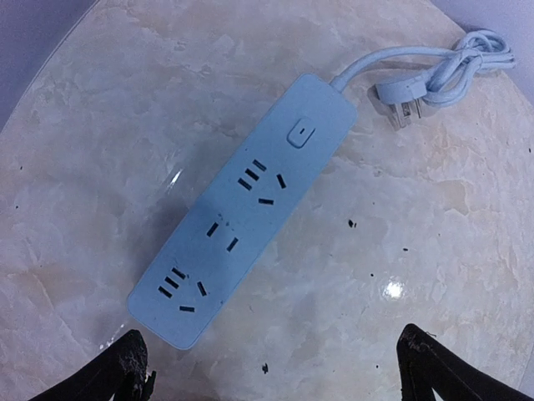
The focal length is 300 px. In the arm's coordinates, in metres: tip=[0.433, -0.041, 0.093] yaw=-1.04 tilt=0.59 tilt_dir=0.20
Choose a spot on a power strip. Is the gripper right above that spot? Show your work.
Power strip: pixel (251, 198)
Where the gripper would land: (242, 297)
Offset right in the picture ≈ 0.003 m
Offset up in the picture ≈ 0.058 m
Picture right, in the arm's axes = (cos(yaw), sin(yaw)) = (cos(-1.04), sin(-1.04)) = (0.506, -0.862)
Picture up, in the arm's axes = (-sin(yaw), cos(yaw)) = (0.862, 0.506)
Move = offset right * picture right + offset up * picture up = 0.003 * (0.506, -0.862) + 0.058 * (0.862, 0.506) = (0.052, 0.027) m
New position = tip + move = (0.433, -0.041) + (0.052, 0.027) = (0.485, -0.014) m
Length of the move = sqrt(0.052^2 + 0.027^2) = 0.059 m
Lined up (within 0.02 m)? 0.059 >= 0.02, so no
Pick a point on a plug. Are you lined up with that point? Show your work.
Plug: pixel (401, 92)
Where the gripper would land: (242, 297)
Offset right in the picture ≈ 0.104 m
Offset up in the picture ≈ 0.129 m
Picture right, in the arm's axes = (cos(yaw), sin(yaw)) = (cos(-1.04), sin(-1.04)) = (0.506, -0.862)
Picture up, in the arm's axes = (-sin(yaw), cos(yaw)) = (0.862, 0.506)
Move = offset right * picture right + offset up * picture up = 0.104 * (0.506, -0.862) + 0.129 * (0.862, 0.506) = (0.164, -0.024) m
New position = tip + move = (0.433, -0.041) + (0.164, -0.024) = (0.597, -0.065) m
Length of the move = sqrt(0.164^2 + (-0.024)^2) = 0.166 m
Lined up (within 0.02 m)? 0.166 >= 0.02, so no
